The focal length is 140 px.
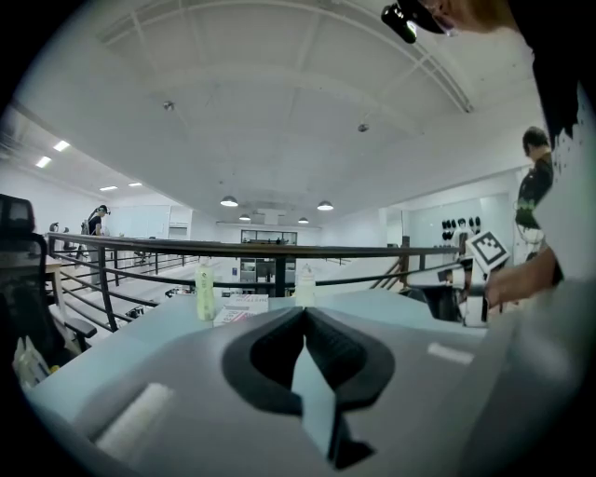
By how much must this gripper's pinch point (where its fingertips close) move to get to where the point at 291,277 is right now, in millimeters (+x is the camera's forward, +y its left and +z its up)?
(8190, 626, -2381)

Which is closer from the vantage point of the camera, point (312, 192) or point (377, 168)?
point (377, 168)

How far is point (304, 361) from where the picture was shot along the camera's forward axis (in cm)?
27.3

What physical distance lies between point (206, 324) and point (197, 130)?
388.0cm

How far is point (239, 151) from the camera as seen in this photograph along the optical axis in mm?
3227

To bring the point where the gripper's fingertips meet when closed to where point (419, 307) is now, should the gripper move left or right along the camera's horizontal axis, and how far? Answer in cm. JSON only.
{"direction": "right", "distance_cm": 55.2}

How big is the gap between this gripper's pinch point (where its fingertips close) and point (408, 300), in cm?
80.0

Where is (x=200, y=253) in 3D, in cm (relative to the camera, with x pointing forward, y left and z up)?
(70.2, 57.9, -9.6)

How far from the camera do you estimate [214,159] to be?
131.22 inches

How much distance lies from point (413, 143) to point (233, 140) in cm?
432.5

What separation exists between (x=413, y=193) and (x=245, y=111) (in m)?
4.00

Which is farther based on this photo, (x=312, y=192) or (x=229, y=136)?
(x=312, y=192)

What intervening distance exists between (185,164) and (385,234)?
620.3 centimetres

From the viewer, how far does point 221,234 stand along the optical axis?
6847 mm

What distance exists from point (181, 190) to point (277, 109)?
10.998ft

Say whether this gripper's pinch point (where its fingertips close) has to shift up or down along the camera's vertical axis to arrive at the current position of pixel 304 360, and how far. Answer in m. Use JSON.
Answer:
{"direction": "down", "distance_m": 0.250}

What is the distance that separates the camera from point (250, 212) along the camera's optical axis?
6.93 meters

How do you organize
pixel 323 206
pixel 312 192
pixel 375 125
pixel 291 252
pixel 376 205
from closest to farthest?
pixel 291 252 < pixel 375 125 < pixel 376 205 < pixel 323 206 < pixel 312 192

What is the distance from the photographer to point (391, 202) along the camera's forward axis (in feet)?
10.65

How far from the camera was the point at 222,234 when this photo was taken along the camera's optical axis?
22.536 ft

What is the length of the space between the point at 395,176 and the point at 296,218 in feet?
17.29

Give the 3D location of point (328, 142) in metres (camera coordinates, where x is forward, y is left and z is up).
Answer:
(2.979, -0.657, 2.316)

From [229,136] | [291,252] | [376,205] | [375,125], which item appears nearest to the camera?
[291,252]

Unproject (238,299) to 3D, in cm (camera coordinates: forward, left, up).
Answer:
(54.2, 26.7, -26.8)

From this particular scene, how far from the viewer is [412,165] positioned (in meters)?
2.66

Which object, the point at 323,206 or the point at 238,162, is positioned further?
the point at 323,206

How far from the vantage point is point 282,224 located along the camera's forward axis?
7537mm
